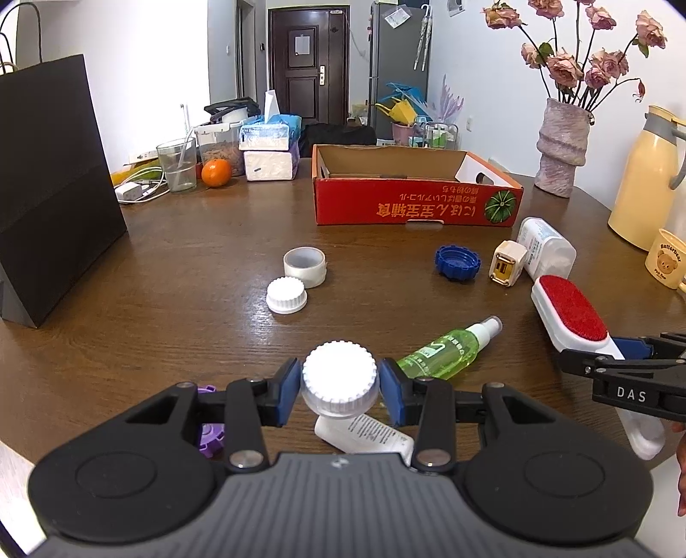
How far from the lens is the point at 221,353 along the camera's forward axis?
0.871 feet

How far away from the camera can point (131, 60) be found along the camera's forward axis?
1.94 meters

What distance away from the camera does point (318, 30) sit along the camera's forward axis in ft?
11.65

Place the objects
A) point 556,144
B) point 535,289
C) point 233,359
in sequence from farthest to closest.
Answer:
point 556,144 > point 535,289 > point 233,359

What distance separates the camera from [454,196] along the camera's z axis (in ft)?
1.43

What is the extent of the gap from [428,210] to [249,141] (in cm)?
37.2

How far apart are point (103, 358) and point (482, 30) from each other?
224.5 cm

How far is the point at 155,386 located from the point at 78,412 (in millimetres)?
86

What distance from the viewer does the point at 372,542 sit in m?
0.04

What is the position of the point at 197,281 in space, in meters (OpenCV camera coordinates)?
(-0.168, -0.006, 0.349)

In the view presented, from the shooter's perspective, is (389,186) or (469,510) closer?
(469,510)

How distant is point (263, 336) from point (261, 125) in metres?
0.45

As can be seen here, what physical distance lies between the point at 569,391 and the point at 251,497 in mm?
289

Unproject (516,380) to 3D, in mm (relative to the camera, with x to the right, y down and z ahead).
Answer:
(152, 81, 241)

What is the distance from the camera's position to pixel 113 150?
246.7 centimetres

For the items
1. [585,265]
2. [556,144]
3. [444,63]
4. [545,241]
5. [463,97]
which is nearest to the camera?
[545,241]

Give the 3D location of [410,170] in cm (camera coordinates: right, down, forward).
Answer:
(14.5, -24.4, 63.4)

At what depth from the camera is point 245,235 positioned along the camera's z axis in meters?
0.44

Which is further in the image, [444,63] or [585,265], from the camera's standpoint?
[444,63]

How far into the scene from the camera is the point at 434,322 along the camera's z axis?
30.1 cm

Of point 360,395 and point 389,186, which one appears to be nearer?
point 360,395

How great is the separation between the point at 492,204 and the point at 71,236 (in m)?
0.63

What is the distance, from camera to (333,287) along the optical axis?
13.49 inches
